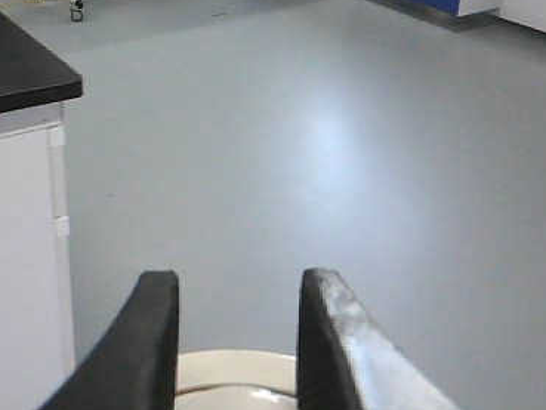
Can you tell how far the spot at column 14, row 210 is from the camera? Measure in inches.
about 39.6 in
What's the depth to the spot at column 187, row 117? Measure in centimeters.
about 267.5 cm
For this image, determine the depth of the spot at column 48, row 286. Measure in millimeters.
about 1105 mm
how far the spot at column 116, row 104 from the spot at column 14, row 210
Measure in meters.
about 1.806 m
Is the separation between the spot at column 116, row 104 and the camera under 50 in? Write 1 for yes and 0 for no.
0
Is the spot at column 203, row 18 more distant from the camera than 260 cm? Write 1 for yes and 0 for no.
1
